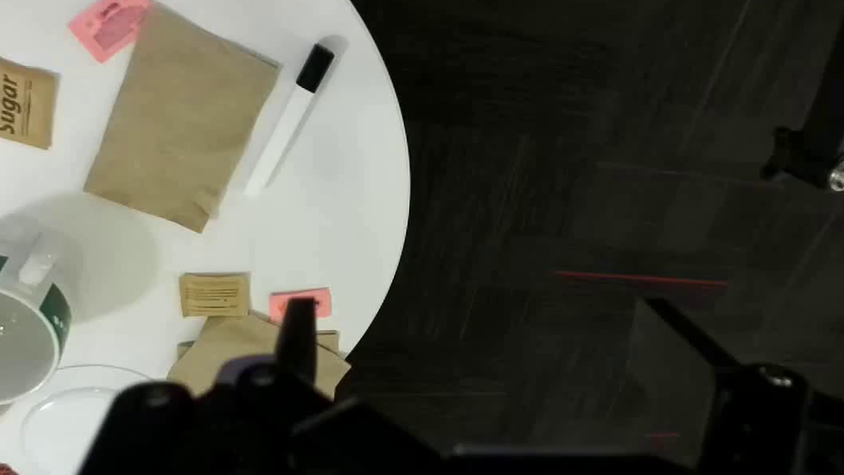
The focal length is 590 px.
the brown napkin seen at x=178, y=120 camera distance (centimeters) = 48.3
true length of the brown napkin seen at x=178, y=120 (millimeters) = 164
